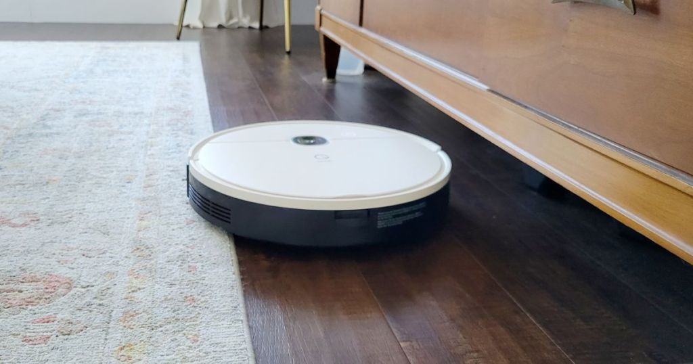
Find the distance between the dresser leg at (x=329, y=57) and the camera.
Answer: 2.44 m
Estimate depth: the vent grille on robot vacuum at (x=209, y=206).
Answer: 1.33 m
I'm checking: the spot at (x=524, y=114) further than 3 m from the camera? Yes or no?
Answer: no
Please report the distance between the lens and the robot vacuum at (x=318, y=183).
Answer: 1.32 m
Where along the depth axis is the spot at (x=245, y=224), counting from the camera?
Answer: 1.29 m
